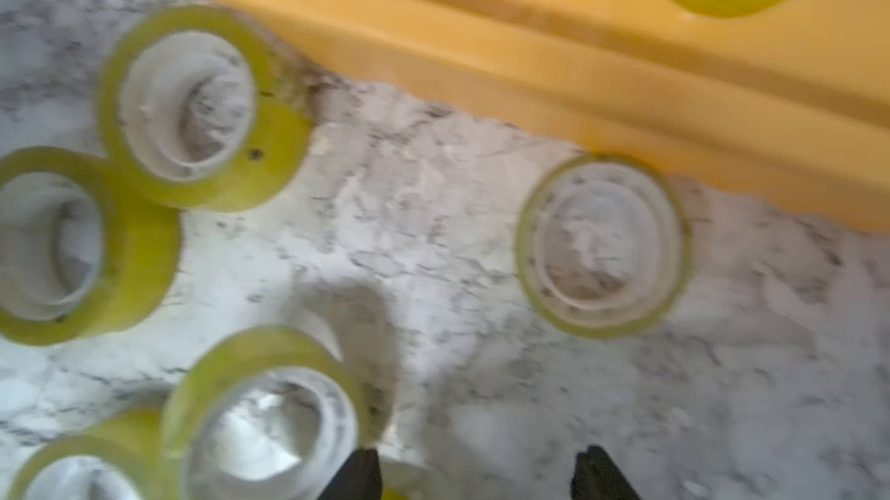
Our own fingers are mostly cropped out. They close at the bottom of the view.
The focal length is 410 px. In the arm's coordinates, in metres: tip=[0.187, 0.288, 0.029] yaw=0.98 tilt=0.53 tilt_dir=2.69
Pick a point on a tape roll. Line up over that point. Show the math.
Tape roll: at (68, 248)
Going straight down, the gripper lands at: (488, 447)
Offset right in the picture ≈ -0.127 m
Offset up in the picture ≈ 0.051 m
Picture right, in the arm's axes = (cos(yaw), sin(yaw)) = (cos(0.98), sin(0.98)) = (0.557, 0.830)
Picture up, in the arm's axes = (-sin(yaw), cos(yaw)) = (-0.830, 0.557)
Move = offset right * picture right + offset up * picture up = -0.127 * (0.557, 0.830) + 0.051 * (-0.830, 0.557) = (-0.113, -0.077) m
New position = tip + move = (0.187, 0.288) + (-0.113, -0.077) = (0.074, 0.211) m
Distance to move = sqrt((-0.113)^2 + (-0.077)^2) = 0.137 m
Lined up to begin with (within 0.02 m)? 0.137 >= 0.02, so no
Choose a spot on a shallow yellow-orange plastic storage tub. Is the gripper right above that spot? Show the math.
Shallow yellow-orange plastic storage tub: at (887, 102)
Going straight down, the gripper lands at: (488, 447)
Offset right in the picture ≈ 0.103 m
Offset up in the picture ≈ 0.086 m
Picture right, in the arm's axes = (cos(yaw), sin(yaw)) = (cos(0.98), sin(0.98)) = (0.557, 0.830)
Picture up, in the arm's axes = (-sin(yaw), cos(yaw)) = (-0.830, 0.557)
Move = offset right * picture right + offset up * picture up = 0.103 * (0.557, 0.830) + 0.086 * (-0.830, 0.557) = (-0.014, 0.133) m
New position = tip + move = (0.187, 0.288) + (-0.014, 0.133) = (0.173, 0.421) m
Distance to move = sqrt((-0.014)^2 + 0.133^2) = 0.134 m
Lined up (within 0.02 m)? 0.134 >= 0.02, so no
